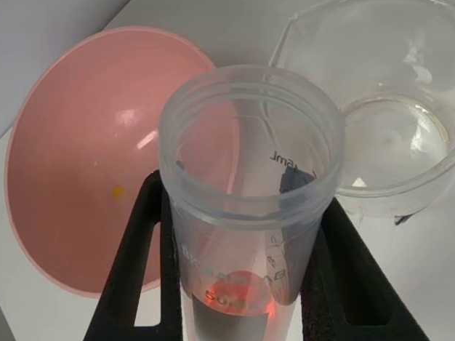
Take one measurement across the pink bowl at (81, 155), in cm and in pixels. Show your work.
Real span ≈ 14.5 cm
Edge pixels: (31, 260), (147, 28)
Apparent span = √((147 - 31)² + (260 - 28)²) = 259 px
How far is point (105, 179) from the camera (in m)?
0.323
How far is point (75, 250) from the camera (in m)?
0.288
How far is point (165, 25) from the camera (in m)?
0.340
